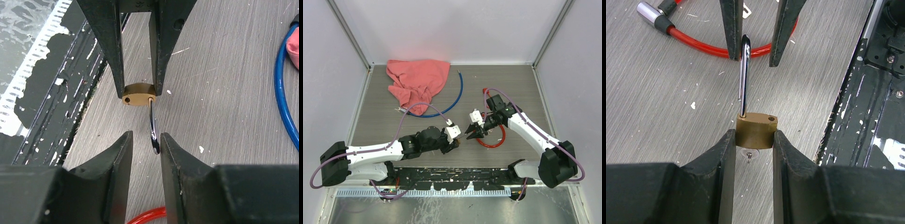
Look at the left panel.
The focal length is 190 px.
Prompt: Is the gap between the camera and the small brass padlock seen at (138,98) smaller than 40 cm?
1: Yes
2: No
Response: 1

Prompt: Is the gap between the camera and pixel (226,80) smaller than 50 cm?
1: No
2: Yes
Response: 2

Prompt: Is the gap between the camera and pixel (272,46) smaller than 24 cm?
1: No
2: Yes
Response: 1

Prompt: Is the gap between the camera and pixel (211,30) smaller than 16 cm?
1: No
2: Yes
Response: 1

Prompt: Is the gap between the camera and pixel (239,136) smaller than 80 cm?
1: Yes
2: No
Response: 1

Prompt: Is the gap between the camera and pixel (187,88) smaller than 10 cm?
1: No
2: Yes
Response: 1

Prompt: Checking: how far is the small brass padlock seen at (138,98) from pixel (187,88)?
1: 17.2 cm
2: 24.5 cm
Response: 1

